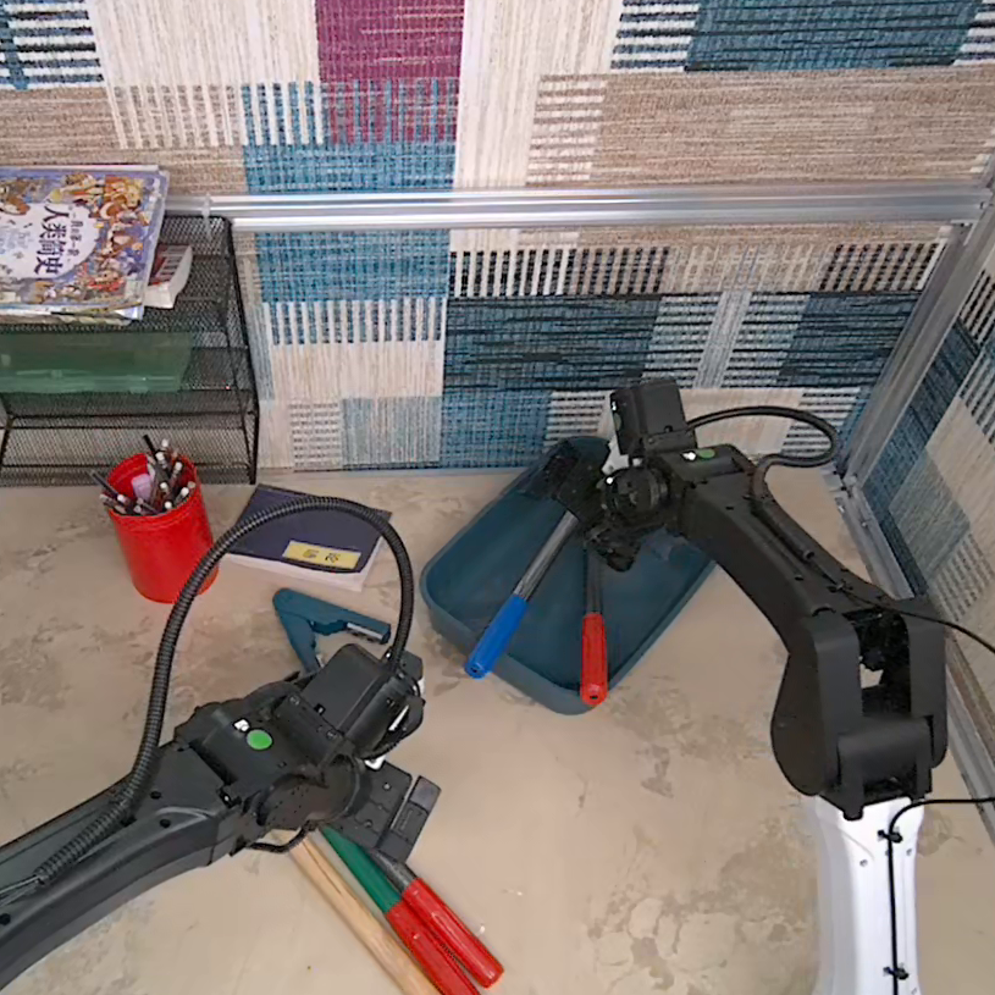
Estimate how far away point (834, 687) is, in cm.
59.1
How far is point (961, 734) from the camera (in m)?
1.037
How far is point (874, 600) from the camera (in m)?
0.617
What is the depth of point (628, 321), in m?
1.112
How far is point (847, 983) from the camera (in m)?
0.649
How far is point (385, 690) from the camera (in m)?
0.624
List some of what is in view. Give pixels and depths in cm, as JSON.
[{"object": "black wire mesh shelf", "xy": [214, 412], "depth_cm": 118.2}]
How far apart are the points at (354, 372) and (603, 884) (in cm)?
65.3
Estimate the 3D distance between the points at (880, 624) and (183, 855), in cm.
47.1
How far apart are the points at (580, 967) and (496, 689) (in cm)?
30.0
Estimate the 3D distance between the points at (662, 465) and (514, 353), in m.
0.412
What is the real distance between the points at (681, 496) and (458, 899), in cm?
43.0
